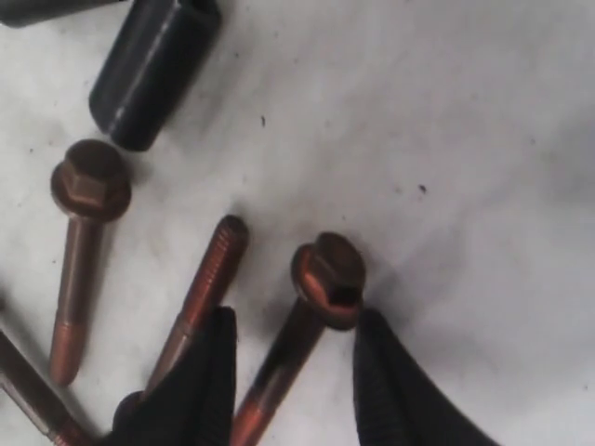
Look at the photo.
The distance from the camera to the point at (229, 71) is 10.2 centimeters.
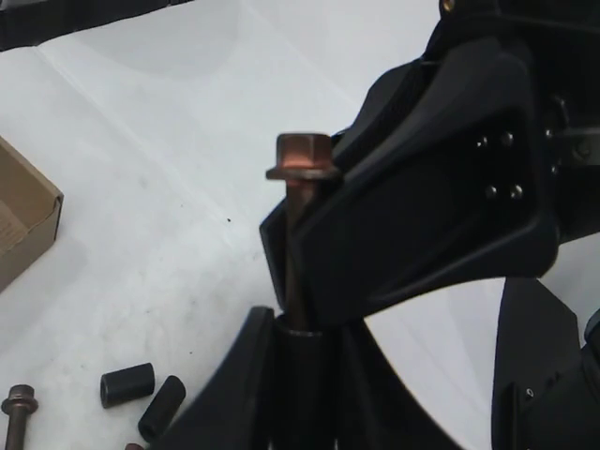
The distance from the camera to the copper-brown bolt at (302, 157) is 9.9 centimeters.
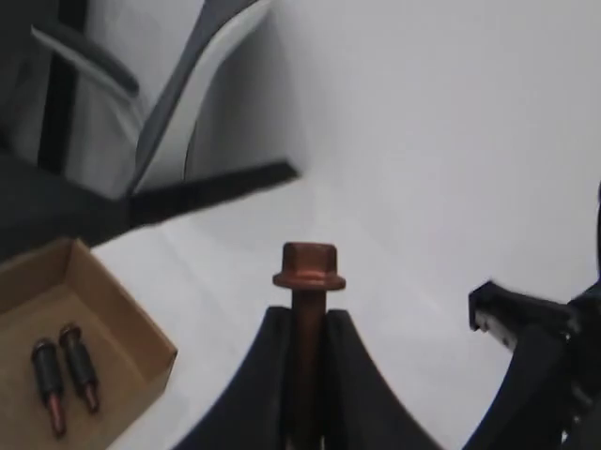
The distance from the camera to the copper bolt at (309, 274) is 10.9 centimeters.
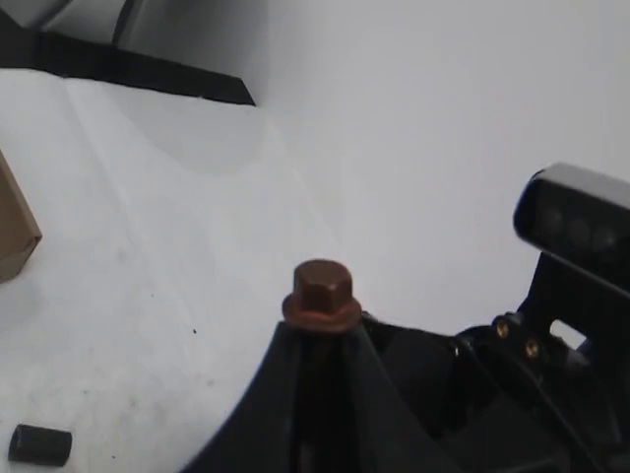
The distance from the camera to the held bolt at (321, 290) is 10.2 centimeters.
